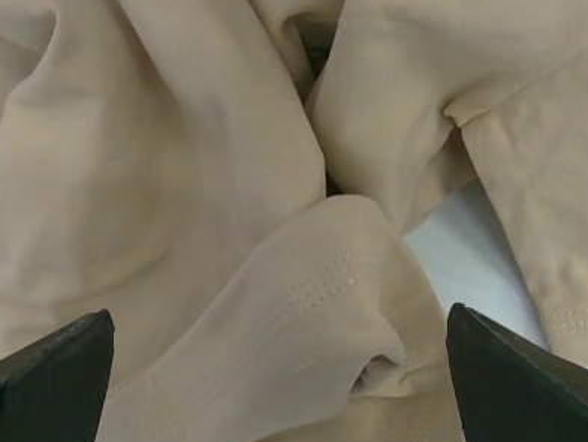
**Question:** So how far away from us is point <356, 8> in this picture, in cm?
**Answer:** Approximately 15.2 cm.

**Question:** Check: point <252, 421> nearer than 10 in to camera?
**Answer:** Yes.

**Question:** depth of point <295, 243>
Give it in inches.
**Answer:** Approximately 6.1 in.

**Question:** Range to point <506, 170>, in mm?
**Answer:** Approximately 188 mm.

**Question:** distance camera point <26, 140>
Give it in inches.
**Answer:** Approximately 7.7 in.

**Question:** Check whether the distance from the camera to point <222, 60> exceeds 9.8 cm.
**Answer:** Yes.

